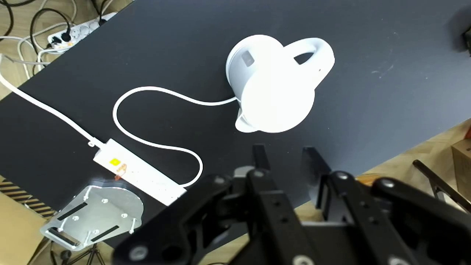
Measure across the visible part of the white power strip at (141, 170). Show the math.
Physical size ≈ 6.1 cm
Edges: (132, 184), (147, 163)
Size in pixels = √((147 - 132)² + (184 - 163)²) = 26 px
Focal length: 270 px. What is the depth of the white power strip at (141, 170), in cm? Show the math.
Distance from the camera = focal length · physical size / size in pixels = 270 · 6.1 / 26 = 63.3 cm
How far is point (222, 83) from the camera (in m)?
0.599
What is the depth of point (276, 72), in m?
0.417
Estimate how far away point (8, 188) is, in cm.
138.7
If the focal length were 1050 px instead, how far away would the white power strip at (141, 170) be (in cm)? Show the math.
Distance from the camera = focal length · physical size / size in pixels = 1050 · 6.1 / 26 = 246.3 cm
